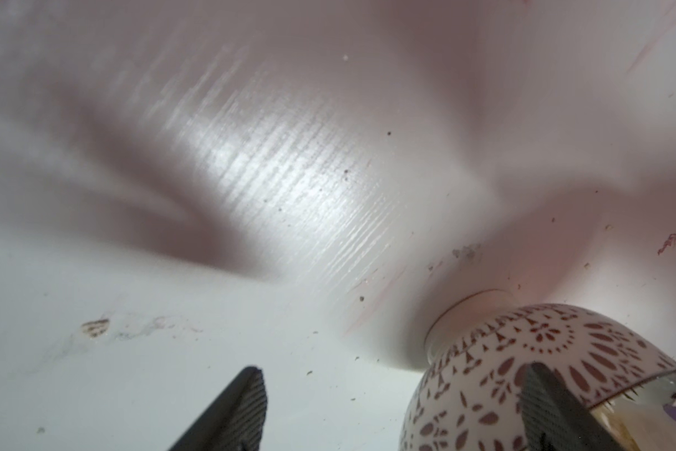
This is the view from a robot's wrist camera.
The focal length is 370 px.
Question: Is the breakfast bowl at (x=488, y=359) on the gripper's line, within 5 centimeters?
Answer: Yes.

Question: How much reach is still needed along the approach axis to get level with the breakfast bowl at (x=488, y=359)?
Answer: 21 millimeters.

